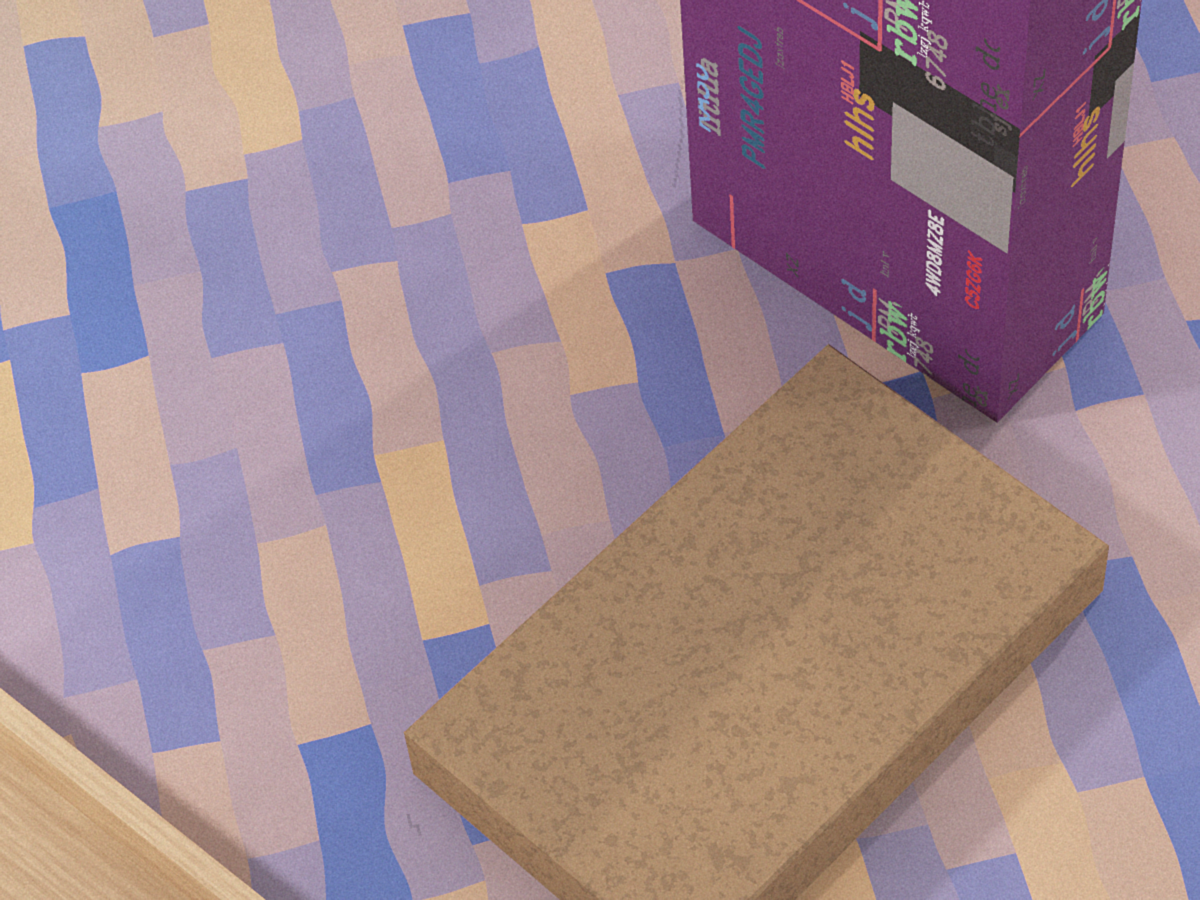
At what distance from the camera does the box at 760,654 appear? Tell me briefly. Somewhere near 0.686 m.
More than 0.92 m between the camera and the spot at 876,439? No.
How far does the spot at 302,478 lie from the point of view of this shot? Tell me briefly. About 0.743 m from the camera.
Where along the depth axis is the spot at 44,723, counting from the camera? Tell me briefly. 0.687 m from the camera.
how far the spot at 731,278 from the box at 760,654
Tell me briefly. Approximately 0.119 m.
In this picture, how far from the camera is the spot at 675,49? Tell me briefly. 0.809 m, roughly.
